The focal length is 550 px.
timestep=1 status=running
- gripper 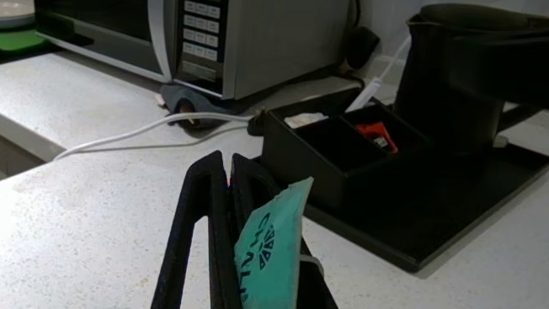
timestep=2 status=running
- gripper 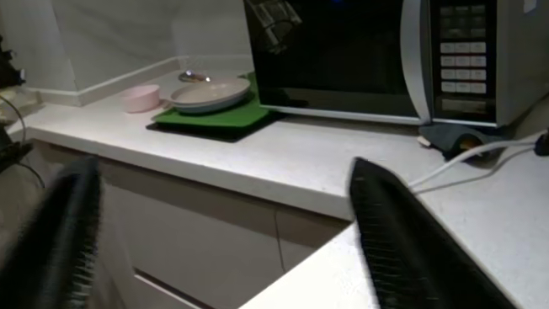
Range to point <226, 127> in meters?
1.129 m
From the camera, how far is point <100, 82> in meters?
1.650 m
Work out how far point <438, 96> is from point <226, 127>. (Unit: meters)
0.409 m
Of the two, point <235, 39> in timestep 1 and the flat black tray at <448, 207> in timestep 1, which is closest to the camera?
the flat black tray at <448, 207> in timestep 1
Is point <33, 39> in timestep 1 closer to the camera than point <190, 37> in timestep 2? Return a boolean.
true
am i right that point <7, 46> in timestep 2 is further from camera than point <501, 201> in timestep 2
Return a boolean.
true
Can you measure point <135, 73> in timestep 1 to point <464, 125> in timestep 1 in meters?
0.549 m
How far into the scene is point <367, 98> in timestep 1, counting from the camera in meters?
0.717 m
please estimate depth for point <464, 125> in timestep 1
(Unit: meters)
0.713 m
